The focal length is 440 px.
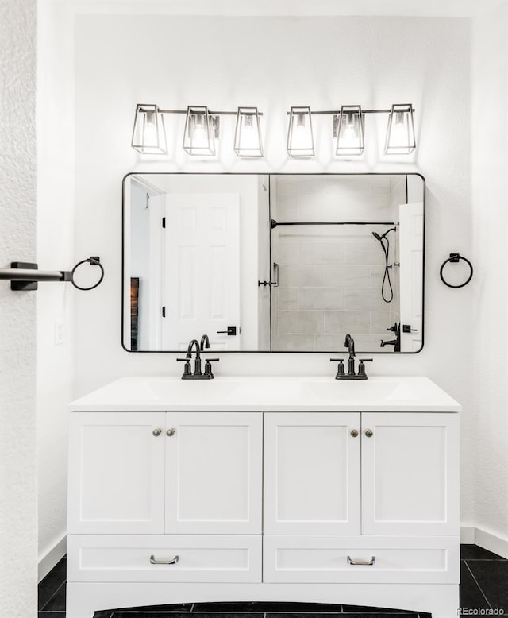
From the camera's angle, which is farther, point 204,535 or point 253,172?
point 253,172

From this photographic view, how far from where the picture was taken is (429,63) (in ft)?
7.26

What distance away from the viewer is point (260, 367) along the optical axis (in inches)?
89.2

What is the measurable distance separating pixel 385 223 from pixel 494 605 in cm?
170

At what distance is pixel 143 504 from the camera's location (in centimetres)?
168

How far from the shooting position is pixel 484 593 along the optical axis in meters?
1.81

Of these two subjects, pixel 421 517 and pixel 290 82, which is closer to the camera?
pixel 421 517

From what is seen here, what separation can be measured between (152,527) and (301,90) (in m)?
2.13

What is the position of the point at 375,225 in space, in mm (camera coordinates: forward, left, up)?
(2207, -614, 422)

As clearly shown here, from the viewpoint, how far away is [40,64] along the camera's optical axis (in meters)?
1.94

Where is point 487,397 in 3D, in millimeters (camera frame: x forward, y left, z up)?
(2182, -1164, -441)

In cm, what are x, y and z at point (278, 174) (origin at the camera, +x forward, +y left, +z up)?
(223, -12, 69)

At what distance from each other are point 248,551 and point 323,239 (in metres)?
1.44

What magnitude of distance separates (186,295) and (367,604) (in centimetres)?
153

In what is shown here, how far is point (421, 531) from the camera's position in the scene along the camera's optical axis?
1654mm

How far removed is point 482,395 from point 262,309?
1.19m

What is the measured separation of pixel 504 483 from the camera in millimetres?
2125

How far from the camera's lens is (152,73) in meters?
2.26

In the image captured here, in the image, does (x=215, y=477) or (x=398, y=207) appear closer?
(x=215, y=477)

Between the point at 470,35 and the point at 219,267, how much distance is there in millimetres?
1711

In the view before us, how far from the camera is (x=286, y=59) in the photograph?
7.36 feet
